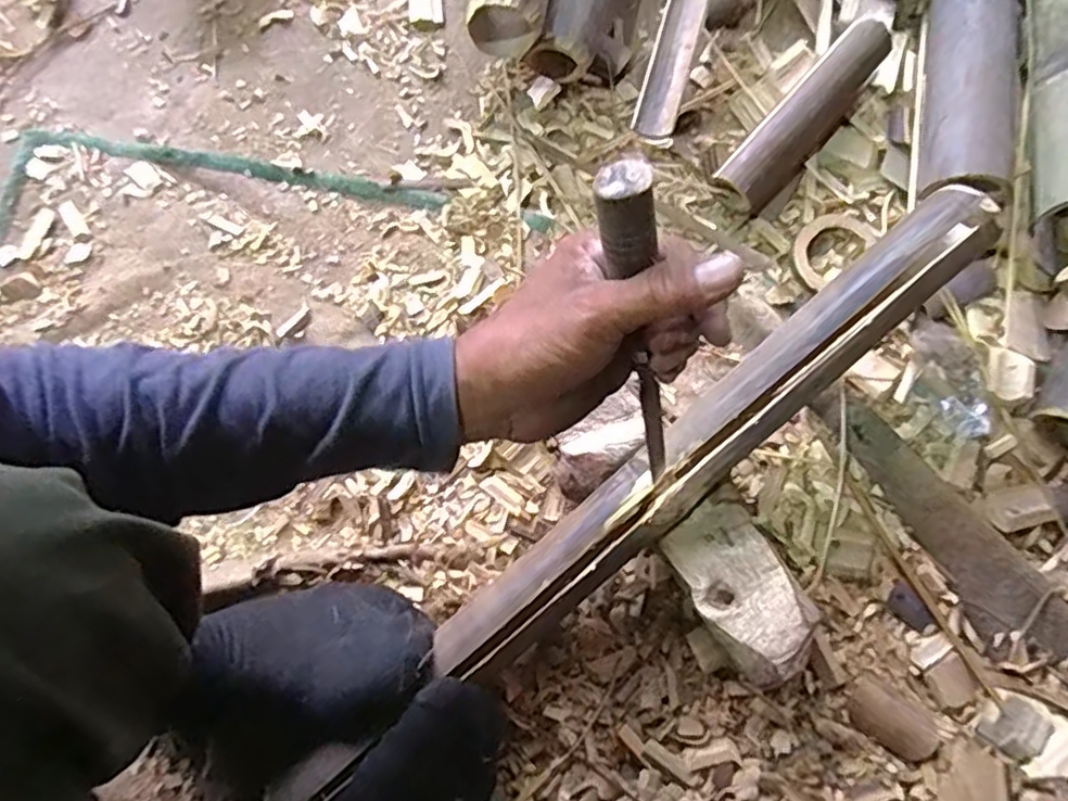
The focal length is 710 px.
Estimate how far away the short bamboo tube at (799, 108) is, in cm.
62.1
